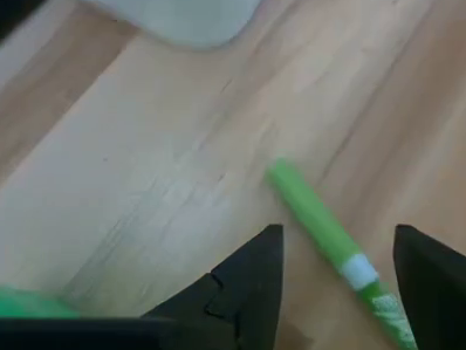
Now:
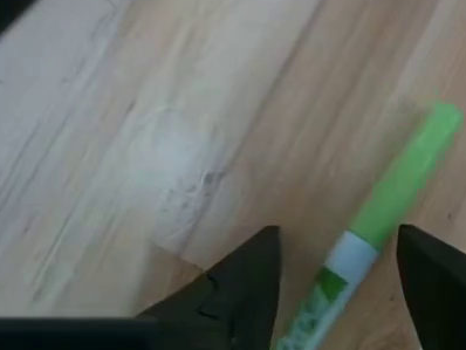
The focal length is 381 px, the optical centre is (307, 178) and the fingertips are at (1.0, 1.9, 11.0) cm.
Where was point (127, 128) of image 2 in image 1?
[213, 195]
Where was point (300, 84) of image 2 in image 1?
[343, 170]
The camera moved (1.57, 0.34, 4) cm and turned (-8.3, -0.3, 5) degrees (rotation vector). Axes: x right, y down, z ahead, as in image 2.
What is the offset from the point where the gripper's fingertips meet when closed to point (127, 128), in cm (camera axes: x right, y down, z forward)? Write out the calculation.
In image 1: (213, 195)
Lens distortion: small
With the camera's turn undone = (213, 195) rotated by (8.3, 0.3, -5) degrees = (214, 148)
Parallax in x = 214 - 127 = 87 px
Pixels from centre = 214 - 307 = -93 px
Depth = (focal length * move right - pixels from centre * move ahead) / parallax = (381 * 1.57 - (-93) * 4) / 87 = (598.17 - (-372)) / 87 = 970.17 / 87 = 11.2 cm
Right of the camera = (x - centre x) * depth / focal length = (127 - 307) * 11.2 / 381 = -5.3 cm
Down from the camera = (y - centre y) * depth / focal length = (128 - 178) * 11.2 / 381 = -1.5 cm
From the fingertips = (right, down, depth) - fingertips = (-5.3, -1.5, 11.2) - (1.0, 1.9, 11.0) = (-6.3, -3.4, 0.2) cm
Would closing now pinch that exact spot? no
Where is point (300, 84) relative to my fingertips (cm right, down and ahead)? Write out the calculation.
In image 1: (343, 170)
Lens distortion: small
With the camera's turn undone = (343, 170) rotated by (8.3, 0.3, -5) degrees = (342, 111)
Parallax in x = 342 - 300 = 42 px
Pixels from centre = 342 - 307 = 35 px
Depth = (focal length * move right - pixels from centre * move ahead) / parallax = (381 * 1.57 - 35 * 4) / 42 = (598.17 - 140) / 42 = 458.17 / 42 = 10.9 cm
Right of the camera = (x - centre x) * depth / focal length = (300 - 307) * 10.9 / 381 = -0.2 cm
Down from the camera = (y - centre y) * depth / focal length = (84 - 178) * 10.9 / 381 = -2.7 cm
From the fingertips = (right, down, depth) - fingertips = (-0.2, -2.7, 10.9) - (1.0, 1.9, 11.0) = (-1.2, -4.6, -0.1) cm
Would closing now pinch that exact spot? no
